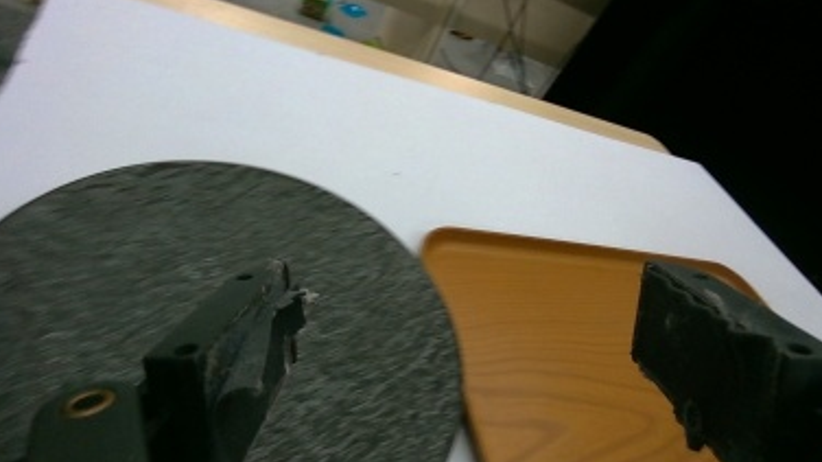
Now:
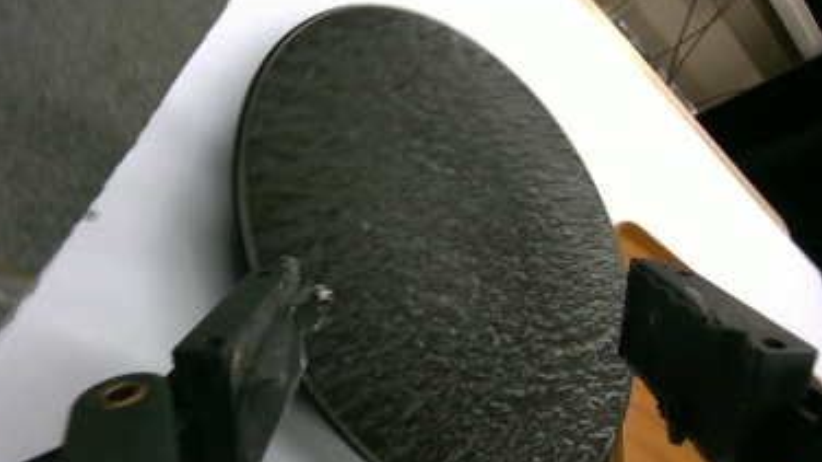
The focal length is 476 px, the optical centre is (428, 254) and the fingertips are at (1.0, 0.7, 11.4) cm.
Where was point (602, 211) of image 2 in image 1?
[392, 238]
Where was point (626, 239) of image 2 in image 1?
[445, 244]
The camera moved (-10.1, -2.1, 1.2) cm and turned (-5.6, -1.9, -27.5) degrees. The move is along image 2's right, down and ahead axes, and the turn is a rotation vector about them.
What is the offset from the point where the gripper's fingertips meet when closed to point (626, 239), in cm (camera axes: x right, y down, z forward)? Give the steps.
Match in image 1: (445, 244)
Lens distortion: small
With the camera's turn undone = (445, 244) rotated by (5.6, 1.9, 27.5) degrees = (474, 212)
Disparity in x = 474 - 626 = -152 px
Pixels from centre = 474 - 428 = 46 px
Depth = (focal length * move right - pixels from centre * move ahead) / disparity = (476 * (-10.1) - 46 * 1.2) / (-152) = (-4807.6 - 55.2) / (-152) = -4862.8 / (-152) = 32.0 cm
Right of the camera = (x - centre x) * depth / focal length = (626 - 428) * 32.0 / 476 = 13.3 cm
Down from the camera = (y - centre y) * depth / focal length = (239 - 254) * 32.0 / 476 = -1.0 cm
Offset = (right, down, depth) - fingertips = (13.3, -1.0, 32.0) - (1.0, 0.7, 11.4) = (12.3, -1.7, 20.6) cm
Between the fingers? no
